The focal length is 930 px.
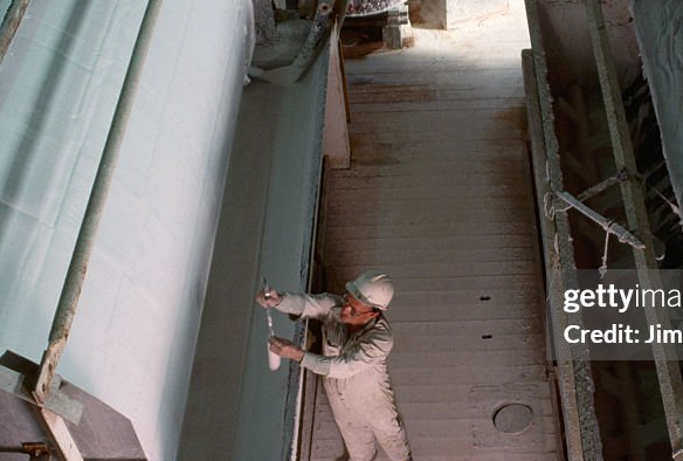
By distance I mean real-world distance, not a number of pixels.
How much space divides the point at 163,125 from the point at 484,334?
229 cm

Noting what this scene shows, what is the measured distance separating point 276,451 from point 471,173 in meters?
2.95

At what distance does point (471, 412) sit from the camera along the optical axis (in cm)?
508

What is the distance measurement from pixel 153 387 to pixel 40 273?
25.7 inches

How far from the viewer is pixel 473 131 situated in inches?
262

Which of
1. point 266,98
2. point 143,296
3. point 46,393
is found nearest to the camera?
point 46,393

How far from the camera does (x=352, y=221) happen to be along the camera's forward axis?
20.1 feet

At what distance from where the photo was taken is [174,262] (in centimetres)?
399

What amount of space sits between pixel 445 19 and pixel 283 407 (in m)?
4.35

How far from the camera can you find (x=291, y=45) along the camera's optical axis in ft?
19.0

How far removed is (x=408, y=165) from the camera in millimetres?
6470

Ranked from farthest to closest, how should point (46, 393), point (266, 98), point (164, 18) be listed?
point (266, 98)
point (164, 18)
point (46, 393)

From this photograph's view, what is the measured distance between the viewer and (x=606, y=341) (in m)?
4.97

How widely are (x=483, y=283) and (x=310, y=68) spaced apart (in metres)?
1.67

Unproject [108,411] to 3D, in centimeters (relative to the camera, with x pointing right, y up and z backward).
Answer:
(-76, -59, -321)

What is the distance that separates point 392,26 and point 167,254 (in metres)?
3.95

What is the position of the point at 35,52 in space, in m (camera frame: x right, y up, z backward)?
(-1.19, 0.70, -3.75)

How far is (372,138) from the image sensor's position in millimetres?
6697

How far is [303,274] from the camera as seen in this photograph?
429 cm

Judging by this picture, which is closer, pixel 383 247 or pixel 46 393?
pixel 46 393

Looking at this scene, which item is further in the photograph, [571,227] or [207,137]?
[571,227]

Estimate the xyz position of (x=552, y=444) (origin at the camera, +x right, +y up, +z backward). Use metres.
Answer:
(1.11, -1.12, -4.88)

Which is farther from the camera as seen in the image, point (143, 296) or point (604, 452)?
point (604, 452)
